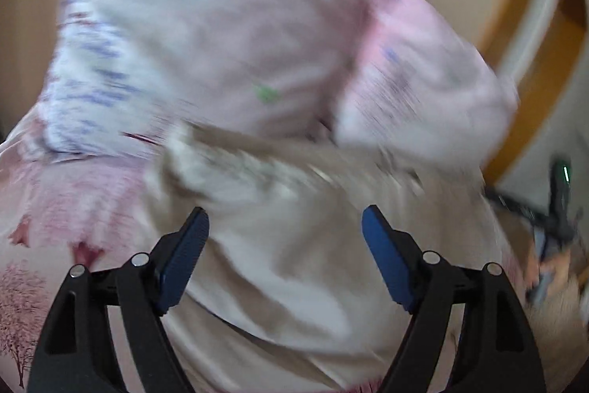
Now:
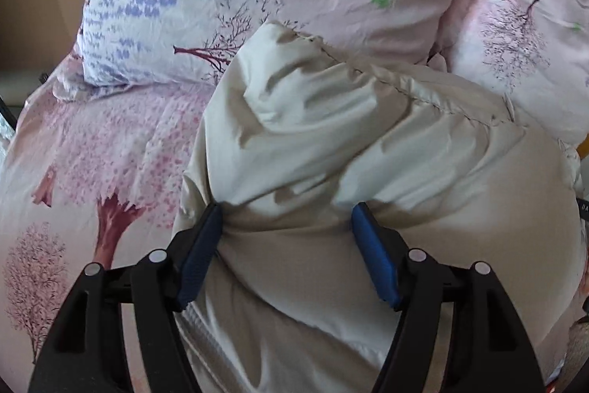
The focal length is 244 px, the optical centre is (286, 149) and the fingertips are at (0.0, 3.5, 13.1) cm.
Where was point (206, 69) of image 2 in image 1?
[145, 149]
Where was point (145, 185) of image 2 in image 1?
[107, 234]
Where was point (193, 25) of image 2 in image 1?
[136, 118]
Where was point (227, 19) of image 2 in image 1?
[159, 115]
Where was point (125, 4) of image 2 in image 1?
[87, 91]
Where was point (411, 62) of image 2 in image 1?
[291, 136]
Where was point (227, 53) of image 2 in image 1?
[160, 139]
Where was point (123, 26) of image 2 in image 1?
[85, 109]
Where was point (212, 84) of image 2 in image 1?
[149, 159]
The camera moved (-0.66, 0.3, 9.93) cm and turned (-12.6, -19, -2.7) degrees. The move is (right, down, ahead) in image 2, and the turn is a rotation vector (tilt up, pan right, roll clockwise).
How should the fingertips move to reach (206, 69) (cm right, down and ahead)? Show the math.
In image 1: (145, 149)
Lens distortion: too large to triangulate
Depth by eye: about 20.2 cm
Right of the camera: about -7.2 cm
Down from the camera: about -7.2 cm
Offset = (right, down, depth) - fingertips = (-7.2, -7.2, 20.2) - (0.0, 3.5, 13.1) = (-7.2, -10.7, 7.1) cm
Between the fingers? no
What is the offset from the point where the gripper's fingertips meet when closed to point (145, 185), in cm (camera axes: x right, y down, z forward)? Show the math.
In image 1: (107, 234)
Lens distortion: too large to triangulate
Depth by eye: about 17.8 cm
Right of the camera: about -11.8 cm
Down from the camera: about 3.1 cm
Offset = (right, down, depth) - fingertips = (-11.8, 3.1, 17.8) - (0.0, 3.5, 13.1) = (-11.8, -0.4, 4.7) cm
Between the fingers? no
